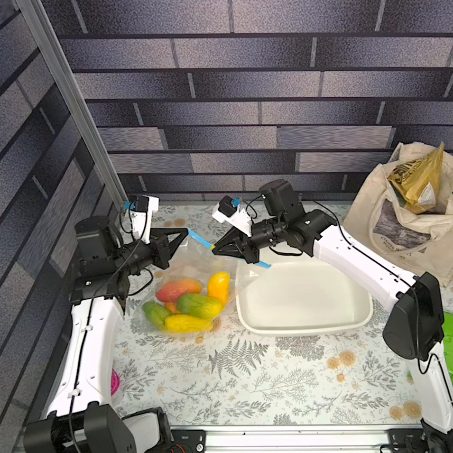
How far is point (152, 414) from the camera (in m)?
0.661
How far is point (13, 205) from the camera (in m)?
0.738
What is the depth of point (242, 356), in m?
0.889
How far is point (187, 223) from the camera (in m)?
1.181
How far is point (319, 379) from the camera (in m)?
0.854
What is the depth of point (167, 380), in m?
0.850
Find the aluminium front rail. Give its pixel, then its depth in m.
(310, 450), 0.774 m
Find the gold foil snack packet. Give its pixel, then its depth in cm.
(414, 181), 94.8 cm
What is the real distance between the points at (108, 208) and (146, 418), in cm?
79.6
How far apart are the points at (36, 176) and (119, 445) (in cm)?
67.0
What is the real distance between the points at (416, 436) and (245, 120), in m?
0.923
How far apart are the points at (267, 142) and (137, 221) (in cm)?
55.7
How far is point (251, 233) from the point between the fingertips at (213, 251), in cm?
10.8
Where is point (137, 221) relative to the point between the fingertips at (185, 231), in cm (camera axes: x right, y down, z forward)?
-7.1, -1.9, -9.2
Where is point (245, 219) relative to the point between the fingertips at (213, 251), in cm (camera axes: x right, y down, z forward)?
7.7, -6.9, -6.3
